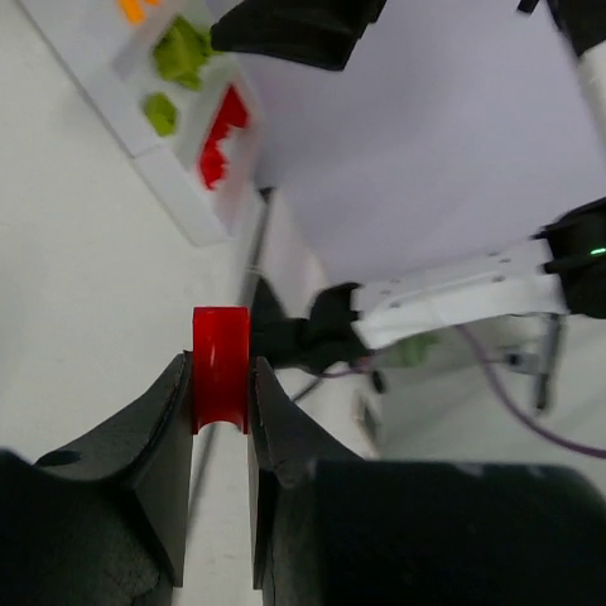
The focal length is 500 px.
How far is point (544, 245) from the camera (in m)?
0.452
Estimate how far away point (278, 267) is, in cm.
74.0
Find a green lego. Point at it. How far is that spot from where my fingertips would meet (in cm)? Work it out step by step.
Where the fingertips would meet: pixel (222, 365), depth ≈ 14.9 cm
Green lego: pixel (160, 112), depth ≈ 49.7 cm
Forward = object depth - fingertip depth = 49.7 - 14.9 = 34.8 cm
Right of the fingertips ≈ -7.6 cm
Down from the fingertips ≈ -21.3 cm
Straight-line distance = √(forward² + right² + down²) = √(34.8² + (-7.6)² + (-21.3)²) = 41.5 cm
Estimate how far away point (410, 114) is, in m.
0.665
